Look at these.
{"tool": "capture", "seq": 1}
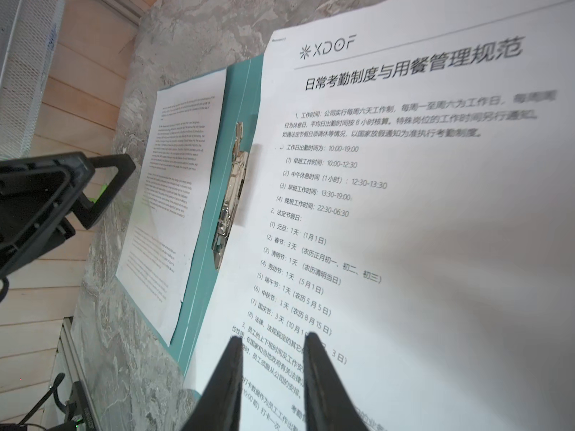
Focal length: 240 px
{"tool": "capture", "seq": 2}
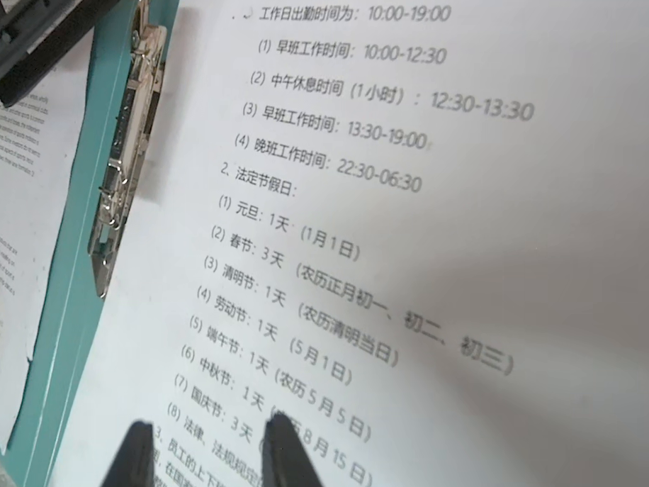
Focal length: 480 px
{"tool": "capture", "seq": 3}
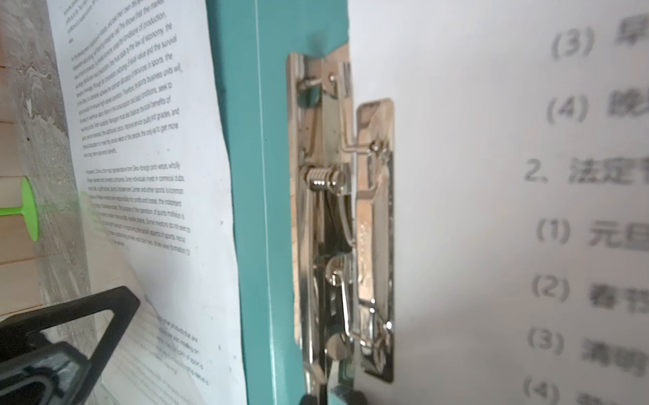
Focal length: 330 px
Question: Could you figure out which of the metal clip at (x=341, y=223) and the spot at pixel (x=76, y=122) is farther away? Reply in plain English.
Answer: The spot at pixel (x=76, y=122), I'd say.

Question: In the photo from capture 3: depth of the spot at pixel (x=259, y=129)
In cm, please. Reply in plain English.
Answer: Somewhere near 11.4 cm.

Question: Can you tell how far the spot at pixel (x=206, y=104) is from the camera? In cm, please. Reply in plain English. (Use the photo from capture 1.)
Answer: About 28.4 cm.

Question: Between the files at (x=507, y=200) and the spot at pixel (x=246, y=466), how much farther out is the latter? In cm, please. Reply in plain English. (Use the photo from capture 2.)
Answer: I'd say 3.3 cm.

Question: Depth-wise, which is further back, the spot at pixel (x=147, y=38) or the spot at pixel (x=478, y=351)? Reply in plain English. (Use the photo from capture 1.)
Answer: The farther one is the spot at pixel (x=147, y=38).

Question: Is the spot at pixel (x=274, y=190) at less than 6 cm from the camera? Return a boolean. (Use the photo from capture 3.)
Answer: false

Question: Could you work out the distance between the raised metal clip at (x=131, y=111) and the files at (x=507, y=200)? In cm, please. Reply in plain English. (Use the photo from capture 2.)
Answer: Roughly 12.2 cm.

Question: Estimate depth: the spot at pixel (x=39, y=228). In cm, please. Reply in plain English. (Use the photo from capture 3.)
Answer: The spot at pixel (x=39, y=228) sits about 39.7 cm away.

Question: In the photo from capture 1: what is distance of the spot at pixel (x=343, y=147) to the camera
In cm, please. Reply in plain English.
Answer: Around 16.3 cm.

